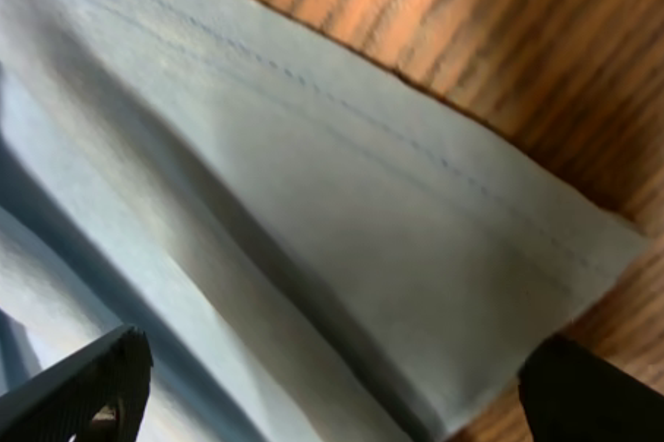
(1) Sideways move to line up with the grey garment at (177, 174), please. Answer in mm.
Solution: left by 34 millimetres
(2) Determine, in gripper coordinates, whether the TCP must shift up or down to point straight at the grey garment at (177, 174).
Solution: up
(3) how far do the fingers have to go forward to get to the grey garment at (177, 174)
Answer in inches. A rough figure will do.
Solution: 1 inch
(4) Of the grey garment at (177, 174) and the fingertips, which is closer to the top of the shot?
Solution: the grey garment at (177, 174)
